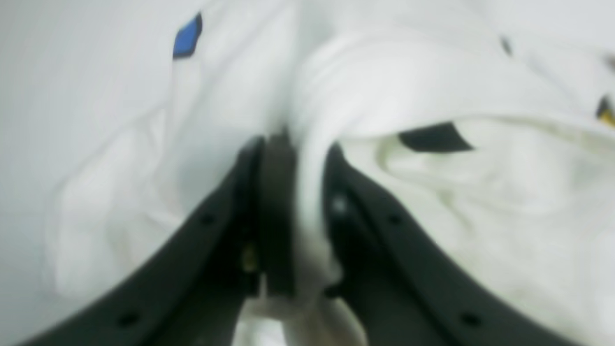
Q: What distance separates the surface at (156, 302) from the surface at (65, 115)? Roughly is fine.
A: 30 cm
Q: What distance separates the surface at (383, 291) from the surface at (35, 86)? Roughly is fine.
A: 36 cm
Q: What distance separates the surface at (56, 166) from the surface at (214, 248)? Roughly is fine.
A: 28 cm
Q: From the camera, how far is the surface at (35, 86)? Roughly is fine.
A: 32 cm
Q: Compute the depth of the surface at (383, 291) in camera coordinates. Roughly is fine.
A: 8 cm
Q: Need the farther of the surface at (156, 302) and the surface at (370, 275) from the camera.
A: The surface at (370, 275)
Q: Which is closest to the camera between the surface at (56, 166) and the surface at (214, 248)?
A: The surface at (214, 248)
